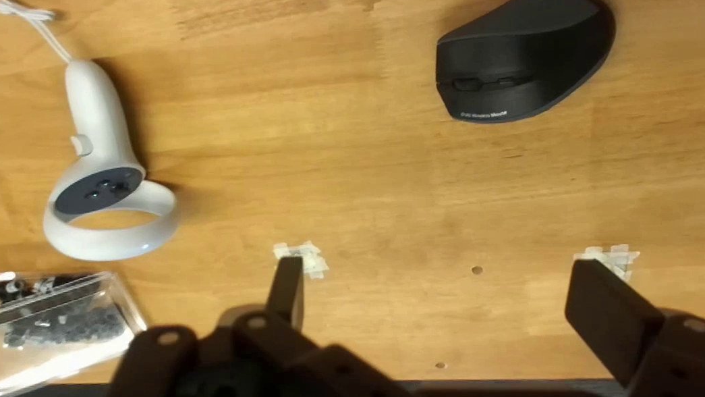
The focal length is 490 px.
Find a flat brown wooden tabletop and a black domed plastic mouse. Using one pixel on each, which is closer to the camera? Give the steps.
Flat brown wooden tabletop: at (345, 176), depth ≈ 39.2 cm
Black domed plastic mouse: at (523, 54), depth ≈ 28.5 cm
Depths: 28.5 < 39.2
Closer to the camera: black domed plastic mouse
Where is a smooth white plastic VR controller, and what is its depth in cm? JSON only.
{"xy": [98, 108], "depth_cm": 35.8}
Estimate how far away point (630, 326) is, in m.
0.127
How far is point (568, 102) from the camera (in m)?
0.333
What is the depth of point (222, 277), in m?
0.480
